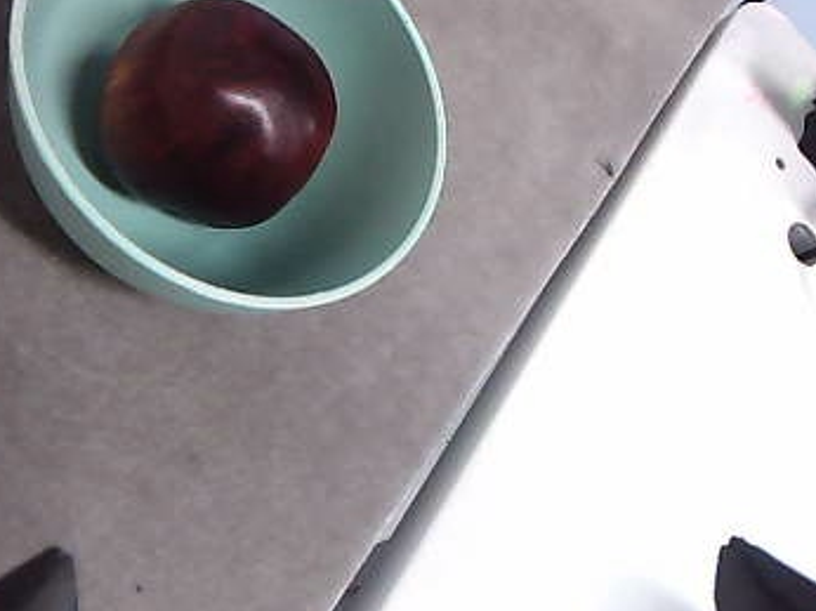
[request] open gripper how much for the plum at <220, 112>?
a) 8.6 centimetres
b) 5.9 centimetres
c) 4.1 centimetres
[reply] b
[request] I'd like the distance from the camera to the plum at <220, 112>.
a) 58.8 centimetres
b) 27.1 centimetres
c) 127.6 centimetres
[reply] b
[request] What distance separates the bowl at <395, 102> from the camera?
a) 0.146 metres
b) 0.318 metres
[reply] b
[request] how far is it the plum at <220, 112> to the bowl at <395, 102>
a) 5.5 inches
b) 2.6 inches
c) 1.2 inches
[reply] b
